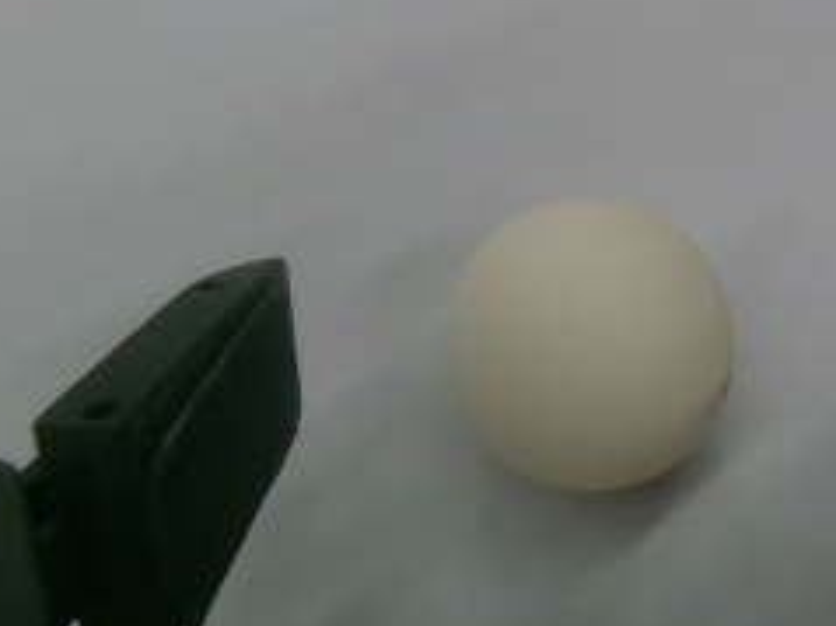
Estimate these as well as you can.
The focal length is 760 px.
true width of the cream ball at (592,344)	1.4 inches
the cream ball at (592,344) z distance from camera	3.6 inches
